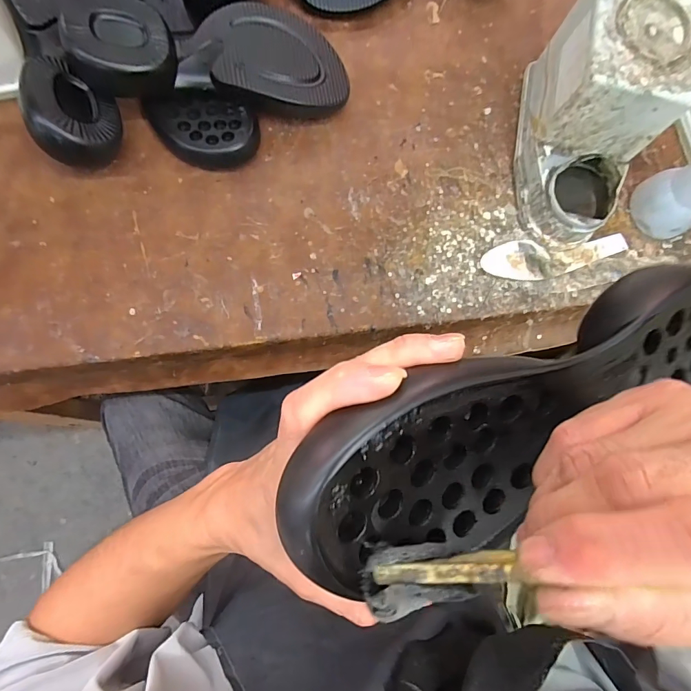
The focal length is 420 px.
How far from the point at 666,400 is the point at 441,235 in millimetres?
345

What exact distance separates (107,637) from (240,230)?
35.8 centimetres

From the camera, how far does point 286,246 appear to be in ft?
1.418

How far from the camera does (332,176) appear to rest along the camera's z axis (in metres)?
0.452

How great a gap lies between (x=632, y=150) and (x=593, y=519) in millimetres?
458

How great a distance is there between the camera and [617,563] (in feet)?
0.308

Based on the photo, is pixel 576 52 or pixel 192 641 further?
pixel 576 52

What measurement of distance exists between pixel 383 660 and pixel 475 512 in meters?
0.124

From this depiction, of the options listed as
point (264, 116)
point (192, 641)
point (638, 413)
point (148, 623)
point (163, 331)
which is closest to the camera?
point (638, 413)

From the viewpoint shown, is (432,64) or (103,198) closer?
(103,198)

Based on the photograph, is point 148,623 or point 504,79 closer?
point 148,623

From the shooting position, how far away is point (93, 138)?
1.284 feet

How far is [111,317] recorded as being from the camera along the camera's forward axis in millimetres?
396

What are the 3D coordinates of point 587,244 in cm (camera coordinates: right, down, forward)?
(26.1, -10.4, 47.3)

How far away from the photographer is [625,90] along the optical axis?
37.9cm

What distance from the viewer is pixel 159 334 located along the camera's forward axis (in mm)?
398

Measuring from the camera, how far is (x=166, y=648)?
0.232 metres

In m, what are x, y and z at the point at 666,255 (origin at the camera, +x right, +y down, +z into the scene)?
(0.353, -0.094, 0.480)

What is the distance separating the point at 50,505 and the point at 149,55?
40.68 inches

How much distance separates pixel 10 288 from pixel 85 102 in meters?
0.177

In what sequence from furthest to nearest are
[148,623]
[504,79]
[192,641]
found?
1. [504,79]
2. [148,623]
3. [192,641]

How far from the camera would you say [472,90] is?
49.4cm

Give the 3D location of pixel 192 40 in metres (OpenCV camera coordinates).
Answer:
(-0.138, -0.269, 0.413)
